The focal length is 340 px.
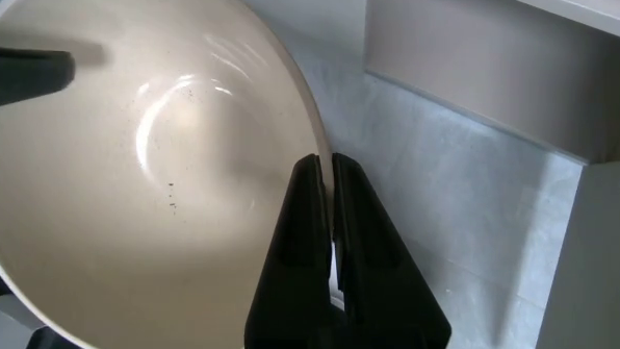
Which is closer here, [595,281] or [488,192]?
[595,281]

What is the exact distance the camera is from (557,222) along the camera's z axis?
0.610 meters

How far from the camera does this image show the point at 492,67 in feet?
1.749

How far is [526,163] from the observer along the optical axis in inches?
24.27

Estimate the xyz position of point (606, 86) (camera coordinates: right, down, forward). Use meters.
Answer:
(0.431, -0.127, 0.502)

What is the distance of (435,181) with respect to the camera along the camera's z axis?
652 millimetres

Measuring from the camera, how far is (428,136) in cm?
64.1

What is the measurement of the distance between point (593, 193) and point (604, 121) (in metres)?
0.107

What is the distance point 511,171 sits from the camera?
2.046ft

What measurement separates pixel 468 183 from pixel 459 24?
0.279m

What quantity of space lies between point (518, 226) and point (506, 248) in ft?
0.150

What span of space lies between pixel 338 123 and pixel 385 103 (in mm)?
100

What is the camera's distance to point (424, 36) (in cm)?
55.1

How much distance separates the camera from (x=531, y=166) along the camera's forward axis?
615mm

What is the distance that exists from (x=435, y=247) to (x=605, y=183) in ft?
0.910

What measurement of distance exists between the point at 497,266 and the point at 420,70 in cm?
38.5

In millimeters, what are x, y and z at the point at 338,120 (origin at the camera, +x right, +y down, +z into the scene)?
(58, -108, 687)

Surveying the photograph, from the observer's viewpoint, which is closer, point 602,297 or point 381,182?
point 602,297

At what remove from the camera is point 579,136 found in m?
0.513

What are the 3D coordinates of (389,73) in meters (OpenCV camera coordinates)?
(0.133, -0.169, 0.572)
